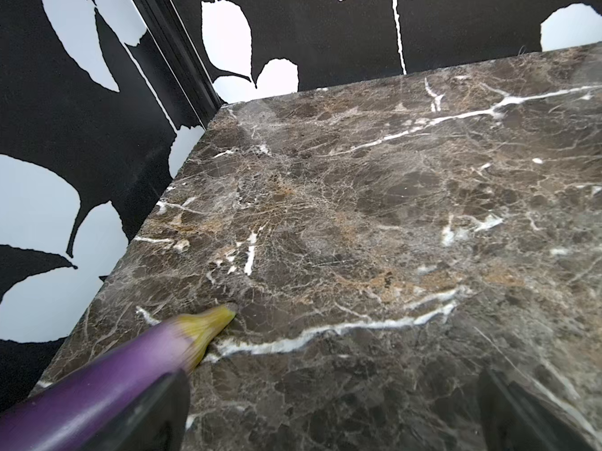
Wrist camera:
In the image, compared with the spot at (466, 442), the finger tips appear higher.
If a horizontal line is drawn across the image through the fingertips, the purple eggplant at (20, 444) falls below it.
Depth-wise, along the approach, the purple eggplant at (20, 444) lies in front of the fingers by 0.020 m.
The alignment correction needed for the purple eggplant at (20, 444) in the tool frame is 0.149 m left and 0.070 m down.
